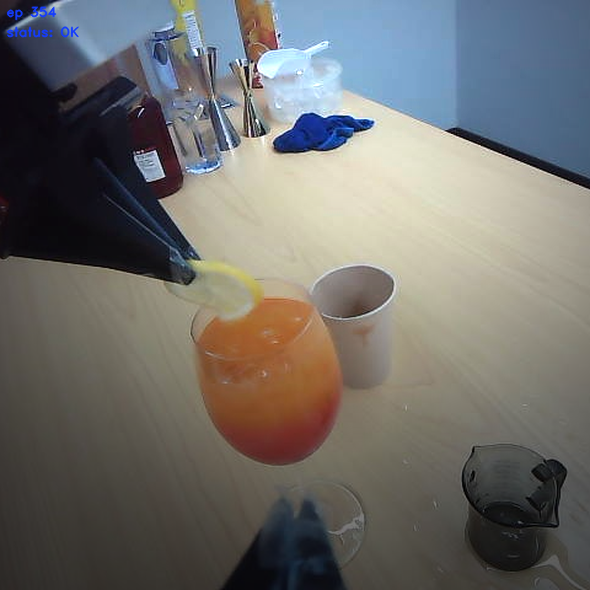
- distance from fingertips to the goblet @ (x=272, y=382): 0.18 meters
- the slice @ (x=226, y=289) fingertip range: 0.21 meters
